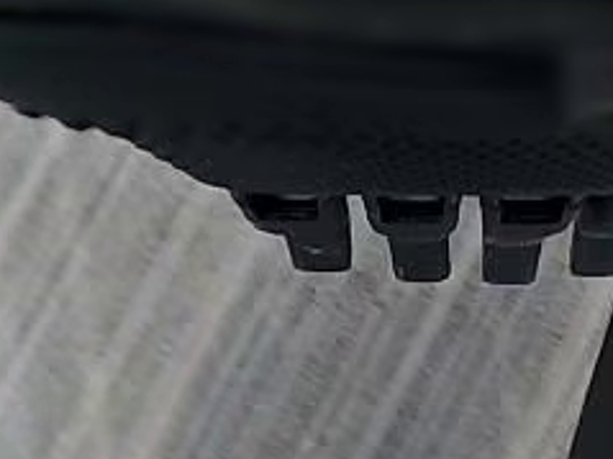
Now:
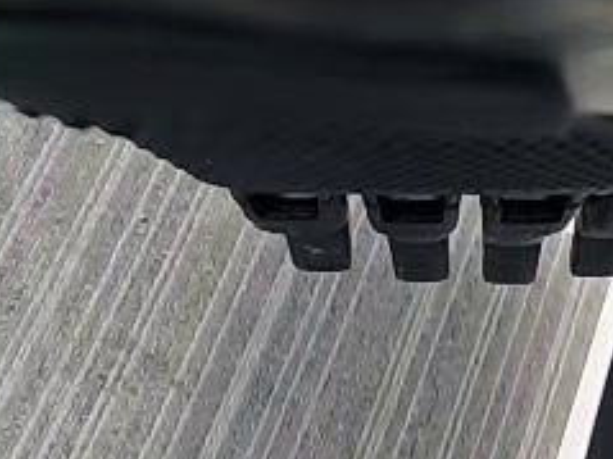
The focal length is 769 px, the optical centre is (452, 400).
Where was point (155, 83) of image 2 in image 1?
on the gripper
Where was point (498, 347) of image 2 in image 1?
out of view
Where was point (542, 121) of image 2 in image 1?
on the gripper
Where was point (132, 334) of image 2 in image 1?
hidden
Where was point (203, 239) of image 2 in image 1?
hidden
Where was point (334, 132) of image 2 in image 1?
on the gripper
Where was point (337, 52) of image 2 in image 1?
on the gripper
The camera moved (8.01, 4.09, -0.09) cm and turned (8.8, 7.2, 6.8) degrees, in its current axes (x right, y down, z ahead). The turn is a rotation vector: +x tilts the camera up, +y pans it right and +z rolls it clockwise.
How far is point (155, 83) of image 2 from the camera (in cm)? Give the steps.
In image 1: it moves with the camera, so can't triangulate
Depth ≈ 5.8 cm
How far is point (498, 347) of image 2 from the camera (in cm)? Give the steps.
In image 1: out of view, so can't triangulate
Depth ≈ 68.4 cm
